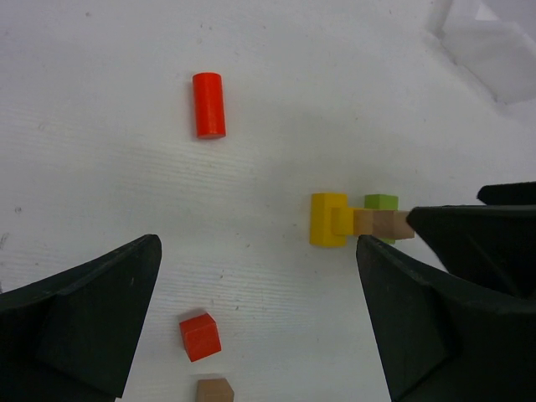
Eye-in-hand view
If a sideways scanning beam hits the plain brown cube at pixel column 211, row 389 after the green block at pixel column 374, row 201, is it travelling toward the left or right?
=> Left.
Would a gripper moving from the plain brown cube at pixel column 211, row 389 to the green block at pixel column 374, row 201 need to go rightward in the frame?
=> Yes.
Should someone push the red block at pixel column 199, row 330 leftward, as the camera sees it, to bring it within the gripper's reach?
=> No.
